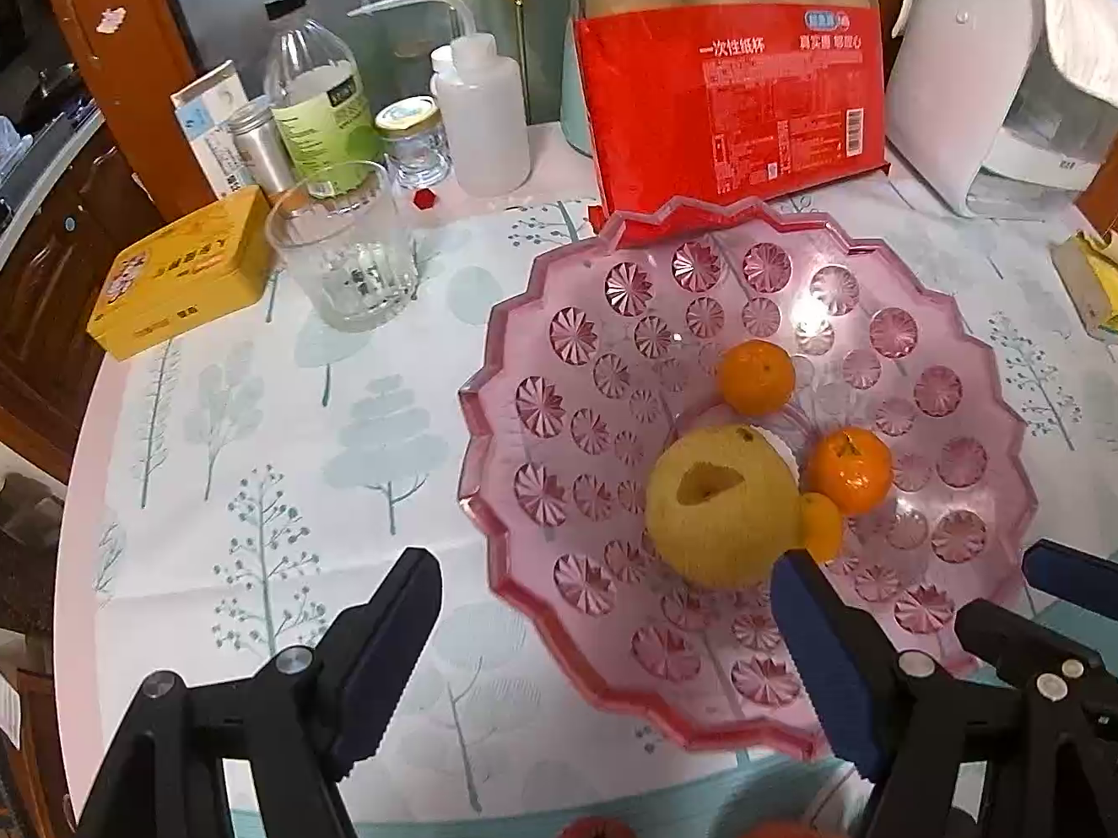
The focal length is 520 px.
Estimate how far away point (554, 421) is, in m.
0.242
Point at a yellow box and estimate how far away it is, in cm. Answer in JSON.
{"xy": [197, 270], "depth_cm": 29.0}
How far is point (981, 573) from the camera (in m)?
0.183
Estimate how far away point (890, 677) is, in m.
0.068
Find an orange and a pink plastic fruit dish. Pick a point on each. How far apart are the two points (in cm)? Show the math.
Orange: at (754, 377), depth ≈ 25.7 cm
Pink plastic fruit dish: at (600, 362), depth ≈ 26.6 cm
Difference across the image ≈ 7.9 cm
Depth difference = 26.6 - 25.7 = 0.9 cm
Distance = √(difference across the image² + depth difference²) = √(7.9² + 0.9²) = 8.0 cm
